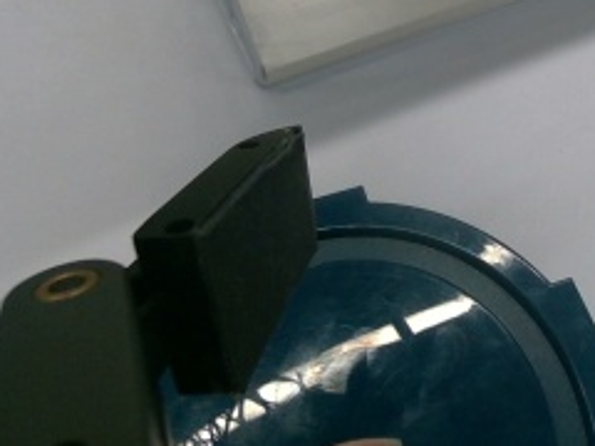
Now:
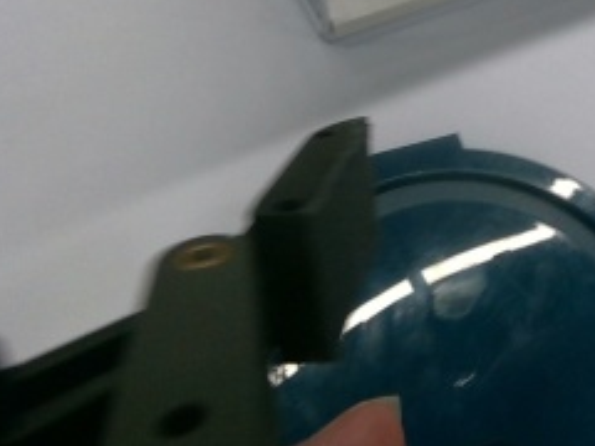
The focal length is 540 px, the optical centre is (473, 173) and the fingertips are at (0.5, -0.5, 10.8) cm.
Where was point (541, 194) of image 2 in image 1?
[449, 250]
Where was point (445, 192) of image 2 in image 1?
[344, 249]
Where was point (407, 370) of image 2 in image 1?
out of view
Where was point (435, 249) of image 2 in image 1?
[326, 313]
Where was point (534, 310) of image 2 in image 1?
[429, 381]
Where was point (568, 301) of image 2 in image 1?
[469, 369]
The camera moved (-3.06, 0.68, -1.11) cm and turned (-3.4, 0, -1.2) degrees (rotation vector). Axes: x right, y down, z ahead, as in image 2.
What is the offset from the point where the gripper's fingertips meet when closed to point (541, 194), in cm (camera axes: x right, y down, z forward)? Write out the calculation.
Match in image 1: (449, 250)
Lens distortion: small
Without the rotation = (449, 250) rotated by (3.4, 0, 1.2) degrees = (448, 217)
Disparity in x = 448 − 541 = -93 px
Pixels from centre = 448 − 473 = -25 px
Depth = (focal length × move right − pixels from centre × move ahead) / disparity = (540 × (-3.06) − (-25) × (-1.11)) / (-93) = (-1652.4 − 27.75) / (-93) = -1680.15 / (-93) = 18.1 cm
Right of the camera = (x − centre x) × depth / focal length = (541 − 473) × 18.1 / 540 = 2.3 cm
Down from the camera = (y − centre y) × depth / focal length = (194 − 173) × 18.1 / 540 = 0.7 cm
From the fingertips = (right, down, depth) − fingertips = (2.3, 0.7, 18.1) − (0.5, -0.5, 10.8) = (1.8, 1.2, 7.3) cm
Between the fingers? no
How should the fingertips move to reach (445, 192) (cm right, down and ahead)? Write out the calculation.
Match in image 1: (344, 249)
Lens distortion: small
Without the rotation = (344, 249) rotated by (3.4, 0, 1.2) degrees = (344, 214)
Disparity in x = 344 − 445 = -101 px
Pixels from centre = 344 − 473 = -129 px
Depth = (focal length × move right − pixels from centre × move ahead) / disparity = (540 × (-3.06) − (-129) × (-1.11)) / (-101) = (-1652.4 − 143.19) / (-101) = -1795.59 / (-101) = 17.8 cm
Right of the camera = (x − centre x) × depth / focal length = (445 − 473) × 17.8 / 540 = -0.9 cm
Down from the camera = (y − centre y) × depth / focal length = (192 − 173) × 17.8 / 540 = 0.6 cm
From the fingertips = (right, down, depth) − fingertips = (-0.9, 0.6, 17.8) − (0.5, -0.5, 10.8) = (-1.4, 1.1, 7.0) cm
Between the fingers? no
